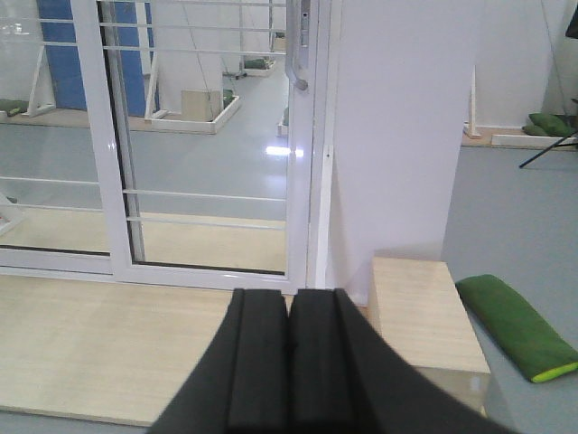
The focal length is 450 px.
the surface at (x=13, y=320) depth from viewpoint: 4.9 ft
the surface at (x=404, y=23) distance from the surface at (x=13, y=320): 5.0 ft
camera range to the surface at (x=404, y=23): 4.2 ft
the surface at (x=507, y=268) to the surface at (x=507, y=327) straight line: 1.6 ft
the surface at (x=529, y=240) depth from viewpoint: 7.0 ft
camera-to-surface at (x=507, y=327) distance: 4.8 ft
